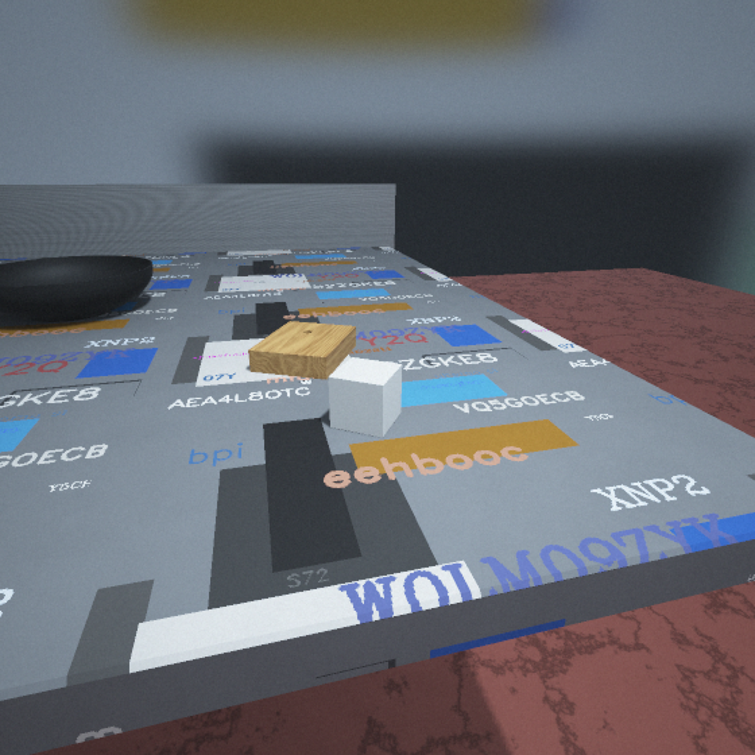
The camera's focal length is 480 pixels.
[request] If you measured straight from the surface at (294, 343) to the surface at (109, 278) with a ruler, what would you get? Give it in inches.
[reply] About 9 inches
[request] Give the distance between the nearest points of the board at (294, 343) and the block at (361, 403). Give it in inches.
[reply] About 2 inches
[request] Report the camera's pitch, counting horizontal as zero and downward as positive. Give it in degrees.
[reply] About 23°
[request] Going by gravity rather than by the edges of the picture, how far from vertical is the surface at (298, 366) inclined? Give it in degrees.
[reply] About 0°
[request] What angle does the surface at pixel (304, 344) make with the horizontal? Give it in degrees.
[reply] About 0°
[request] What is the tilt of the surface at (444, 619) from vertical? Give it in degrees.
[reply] About 0°
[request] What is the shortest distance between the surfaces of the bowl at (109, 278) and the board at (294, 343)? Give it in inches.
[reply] About 7 inches
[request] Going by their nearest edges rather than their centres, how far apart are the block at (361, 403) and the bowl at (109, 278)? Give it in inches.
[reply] About 12 inches
